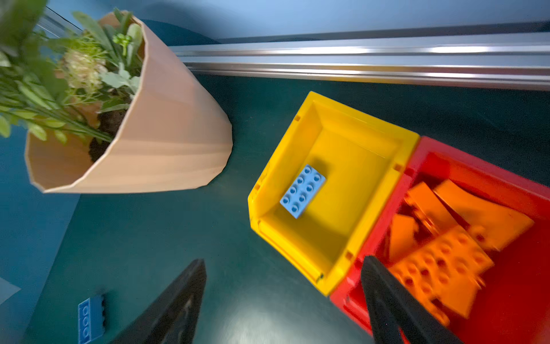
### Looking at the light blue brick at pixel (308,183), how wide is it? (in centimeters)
About 3.2 centimeters.

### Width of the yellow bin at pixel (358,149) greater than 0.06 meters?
Yes.

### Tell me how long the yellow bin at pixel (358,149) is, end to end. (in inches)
About 7.0 inches.

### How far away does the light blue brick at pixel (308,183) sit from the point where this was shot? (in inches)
About 9.8 inches.

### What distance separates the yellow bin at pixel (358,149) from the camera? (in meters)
About 0.259 meters.

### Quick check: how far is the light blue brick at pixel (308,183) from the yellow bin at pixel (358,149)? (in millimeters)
About 80 millimeters.

